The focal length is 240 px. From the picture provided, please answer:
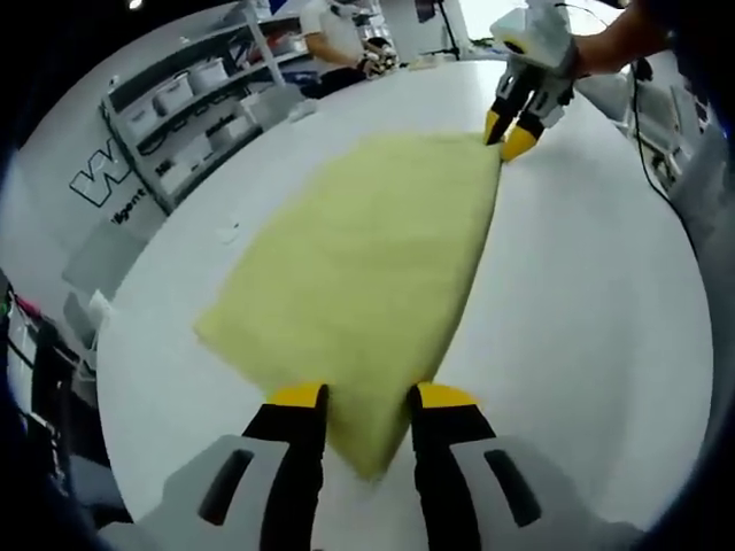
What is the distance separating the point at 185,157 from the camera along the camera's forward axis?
1427mm

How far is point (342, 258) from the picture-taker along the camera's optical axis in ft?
0.625

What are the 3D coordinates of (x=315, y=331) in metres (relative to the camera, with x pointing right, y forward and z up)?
(-0.038, 0.156, -0.037)

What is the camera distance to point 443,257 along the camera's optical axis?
0.532 feet

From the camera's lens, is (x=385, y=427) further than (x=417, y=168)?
No

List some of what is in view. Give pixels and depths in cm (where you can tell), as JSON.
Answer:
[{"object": "round white table", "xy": [586, 321]}, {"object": "pale yellow garment", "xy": [368, 276], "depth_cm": 17.2}]

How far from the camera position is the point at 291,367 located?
0.476 ft

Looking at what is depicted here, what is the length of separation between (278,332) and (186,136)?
2653 millimetres

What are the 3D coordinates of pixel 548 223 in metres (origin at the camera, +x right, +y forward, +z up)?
(0.143, 0.157, 0.042)

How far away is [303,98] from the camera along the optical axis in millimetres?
1657

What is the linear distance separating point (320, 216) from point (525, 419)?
239 mm

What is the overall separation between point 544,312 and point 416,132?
32.0 cm

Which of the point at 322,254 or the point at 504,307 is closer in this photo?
the point at 504,307

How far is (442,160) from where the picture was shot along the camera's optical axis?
244 mm

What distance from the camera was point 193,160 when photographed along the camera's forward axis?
4.918 ft

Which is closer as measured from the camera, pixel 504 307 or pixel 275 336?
pixel 504 307

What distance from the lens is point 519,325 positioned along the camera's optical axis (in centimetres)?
12.2

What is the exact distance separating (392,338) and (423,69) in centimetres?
147.7
